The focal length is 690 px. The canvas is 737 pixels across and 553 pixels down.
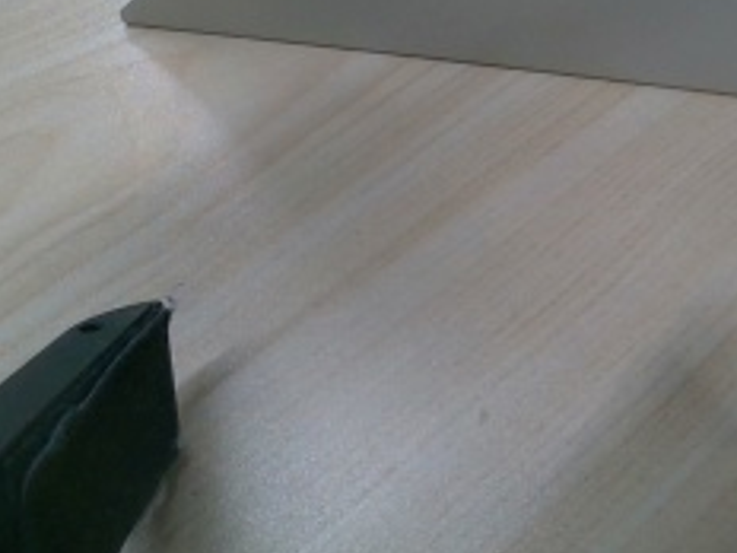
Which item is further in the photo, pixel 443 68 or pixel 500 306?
pixel 443 68

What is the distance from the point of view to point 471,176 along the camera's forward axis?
0.13 meters

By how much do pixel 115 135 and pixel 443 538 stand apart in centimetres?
9.5

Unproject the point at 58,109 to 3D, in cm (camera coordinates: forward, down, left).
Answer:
(13.8, -3.3, 6.1)

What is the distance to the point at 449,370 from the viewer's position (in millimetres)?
109

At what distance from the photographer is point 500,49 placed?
0.451 feet

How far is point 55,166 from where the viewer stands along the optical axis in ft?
0.43

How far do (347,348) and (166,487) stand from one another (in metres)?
0.03

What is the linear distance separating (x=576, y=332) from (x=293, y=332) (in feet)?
0.15

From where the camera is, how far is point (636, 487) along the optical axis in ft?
0.32

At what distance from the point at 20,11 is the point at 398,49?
0.08m

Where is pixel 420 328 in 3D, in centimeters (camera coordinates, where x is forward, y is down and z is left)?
(11.2, 0.9, -0.9)

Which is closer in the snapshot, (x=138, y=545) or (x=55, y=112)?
(x=138, y=545)

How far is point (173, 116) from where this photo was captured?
5.37 inches

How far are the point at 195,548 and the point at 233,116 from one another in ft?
0.26

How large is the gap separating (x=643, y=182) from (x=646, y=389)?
41 mm

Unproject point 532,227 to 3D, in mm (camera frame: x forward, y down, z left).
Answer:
(121, -9, -29)

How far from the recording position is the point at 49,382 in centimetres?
7.0

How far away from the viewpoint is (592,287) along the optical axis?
115mm

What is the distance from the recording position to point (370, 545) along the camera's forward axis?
0.10 m

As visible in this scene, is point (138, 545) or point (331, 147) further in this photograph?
point (331, 147)
